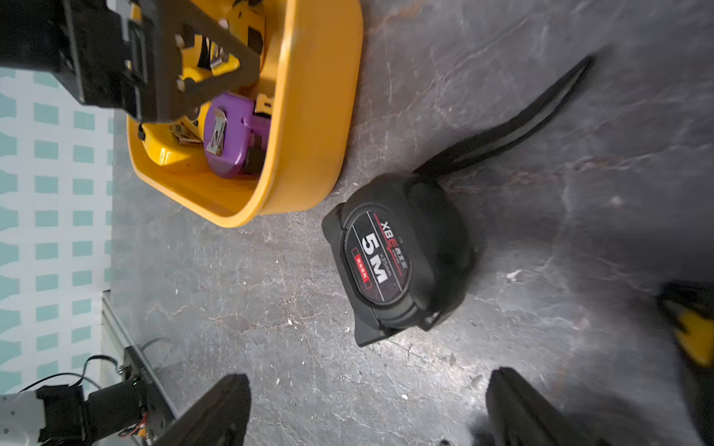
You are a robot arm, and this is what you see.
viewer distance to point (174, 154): 27.0 cm
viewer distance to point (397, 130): 17.5 cm
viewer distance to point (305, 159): 16.4 cm
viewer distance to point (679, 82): 9.9 cm
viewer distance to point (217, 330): 32.6 cm
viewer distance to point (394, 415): 17.8 cm
